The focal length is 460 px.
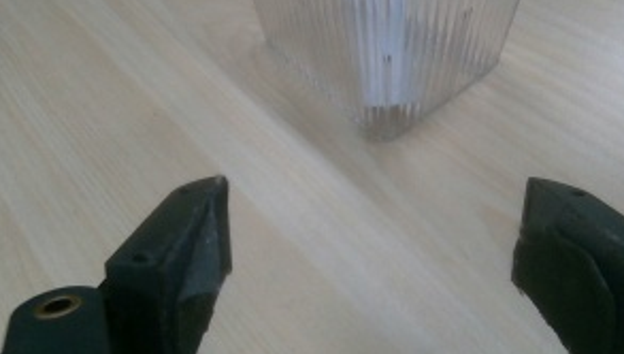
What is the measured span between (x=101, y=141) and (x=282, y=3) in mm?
110

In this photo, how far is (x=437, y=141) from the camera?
8.08 inches

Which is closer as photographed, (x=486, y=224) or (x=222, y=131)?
(x=486, y=224)

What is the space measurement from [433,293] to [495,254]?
0.095ft

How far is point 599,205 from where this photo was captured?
81 mm

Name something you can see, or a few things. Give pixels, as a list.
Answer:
- clear ribbed square container [392, 15]

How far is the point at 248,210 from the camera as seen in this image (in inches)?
7.79

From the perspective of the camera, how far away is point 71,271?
0.191 m

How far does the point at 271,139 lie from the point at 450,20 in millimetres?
94

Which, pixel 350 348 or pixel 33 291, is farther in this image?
pixel 33 291

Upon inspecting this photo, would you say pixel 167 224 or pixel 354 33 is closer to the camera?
pixel 167 224

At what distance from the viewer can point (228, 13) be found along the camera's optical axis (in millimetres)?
271

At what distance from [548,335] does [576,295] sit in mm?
93

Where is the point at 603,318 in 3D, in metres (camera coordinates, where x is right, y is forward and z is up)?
(0.046, 0.071, -0.022)

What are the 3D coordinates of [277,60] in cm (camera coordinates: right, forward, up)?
(-1.8, 24.5, 6.1)

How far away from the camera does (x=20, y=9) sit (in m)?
0.296

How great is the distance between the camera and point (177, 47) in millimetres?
259

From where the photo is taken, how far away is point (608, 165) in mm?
188
